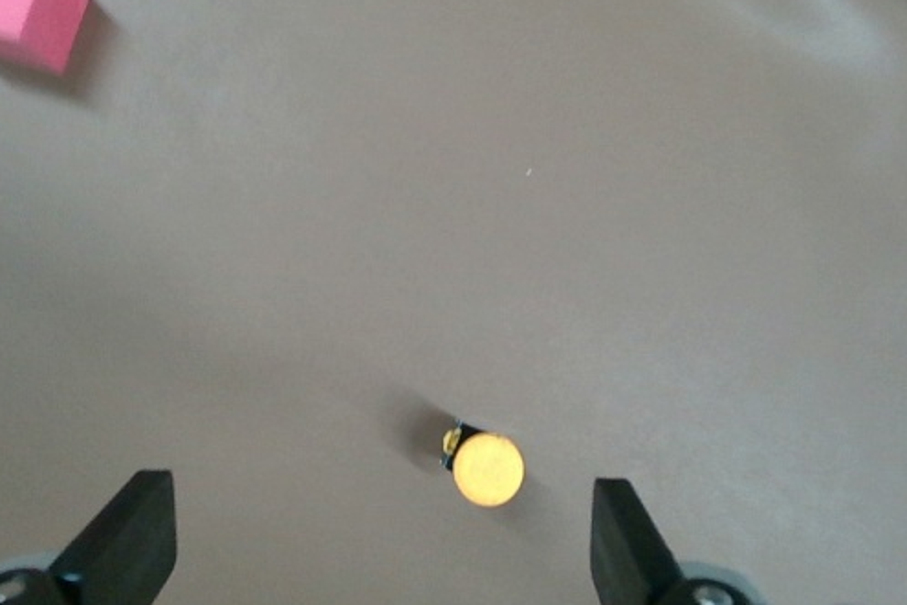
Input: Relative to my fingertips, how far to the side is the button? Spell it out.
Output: Right by four centimetres
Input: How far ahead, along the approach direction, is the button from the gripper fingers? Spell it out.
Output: Twenty-one centimetres
